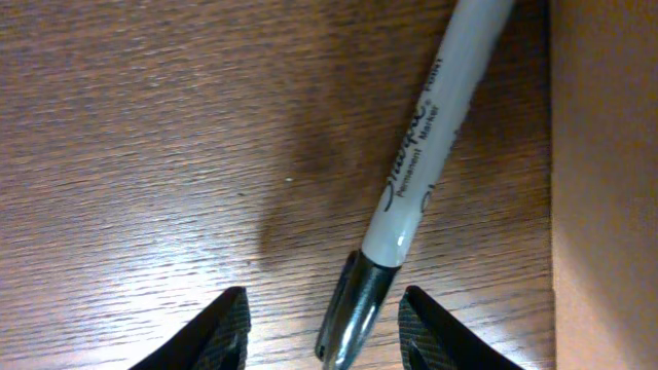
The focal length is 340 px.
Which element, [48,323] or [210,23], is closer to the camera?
[210,23]

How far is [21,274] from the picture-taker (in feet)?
0.35

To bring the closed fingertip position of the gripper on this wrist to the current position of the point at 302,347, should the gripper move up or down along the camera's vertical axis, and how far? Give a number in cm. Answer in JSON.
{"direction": "down", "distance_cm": 2.3}

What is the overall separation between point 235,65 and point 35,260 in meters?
0.09

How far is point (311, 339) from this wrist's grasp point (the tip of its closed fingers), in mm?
29

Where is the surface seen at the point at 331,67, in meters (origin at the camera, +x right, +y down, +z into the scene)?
(0.000, -0.029, 0.083)

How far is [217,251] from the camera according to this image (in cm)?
10.3

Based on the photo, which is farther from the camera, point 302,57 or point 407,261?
point 407,261

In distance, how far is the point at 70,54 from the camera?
82 millimetres

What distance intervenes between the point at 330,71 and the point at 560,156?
0.213 ft

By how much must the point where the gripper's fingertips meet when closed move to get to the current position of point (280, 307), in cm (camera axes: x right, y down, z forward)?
(-1.6, 0.7, 1.5)

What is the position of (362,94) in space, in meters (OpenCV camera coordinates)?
(0.008, -0.023, 0.085)

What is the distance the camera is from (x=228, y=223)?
99mm

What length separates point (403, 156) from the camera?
0.270 ft

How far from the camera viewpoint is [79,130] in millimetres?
89

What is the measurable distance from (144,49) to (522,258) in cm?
12.1

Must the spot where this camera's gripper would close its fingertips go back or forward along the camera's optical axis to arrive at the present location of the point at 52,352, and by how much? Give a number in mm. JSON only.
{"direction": "forward", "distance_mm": 25}

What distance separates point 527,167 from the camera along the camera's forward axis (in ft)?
0.30

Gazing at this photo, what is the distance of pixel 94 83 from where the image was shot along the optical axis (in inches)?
3.34

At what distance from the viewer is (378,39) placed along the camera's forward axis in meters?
0.08

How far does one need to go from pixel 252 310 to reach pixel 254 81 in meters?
0.07

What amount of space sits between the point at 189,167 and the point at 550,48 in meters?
0.10

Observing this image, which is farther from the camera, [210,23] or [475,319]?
[475,319]

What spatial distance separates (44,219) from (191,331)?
7.0 cm

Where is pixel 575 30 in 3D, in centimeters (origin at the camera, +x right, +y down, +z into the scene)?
(5.5, -3.5, 7.4)
